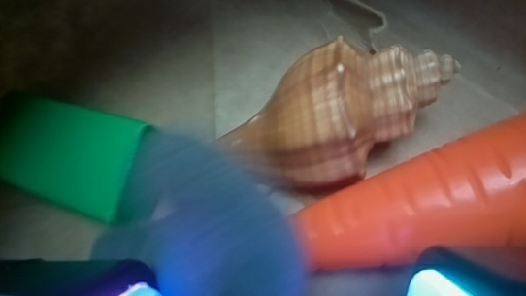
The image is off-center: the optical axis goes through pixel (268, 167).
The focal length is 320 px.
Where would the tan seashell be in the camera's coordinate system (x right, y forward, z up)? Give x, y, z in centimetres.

1.7, 7.0, 1.5

